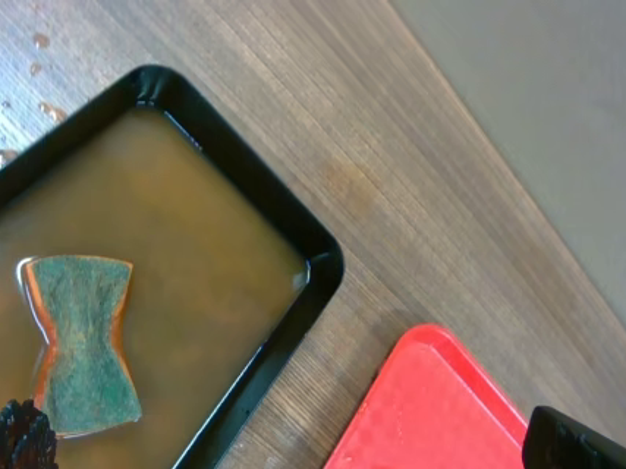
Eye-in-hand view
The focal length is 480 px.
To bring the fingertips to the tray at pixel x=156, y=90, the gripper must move 8.4 centimetres left, 3.9 centimetres up and 25.1 centimetres forward.
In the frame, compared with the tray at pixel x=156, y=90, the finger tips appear lower.
